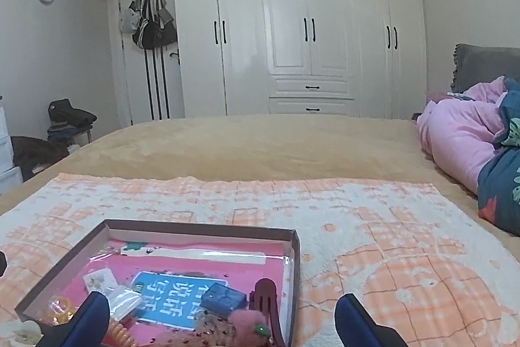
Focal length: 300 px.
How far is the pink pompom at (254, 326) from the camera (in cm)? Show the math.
Physical span ≈ 2.7 cm
Opposite edges: (235, 331), (267, 324)
Apparent span = √((267 − 235)² + (331 − 324)²) = 33 px
Distance from the camera = focal length × physical span / apparent span = 300 × 2.7 / 33 = 24.5 cm
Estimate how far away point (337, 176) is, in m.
0.676
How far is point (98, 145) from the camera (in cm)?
120.4
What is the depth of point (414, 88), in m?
2.135
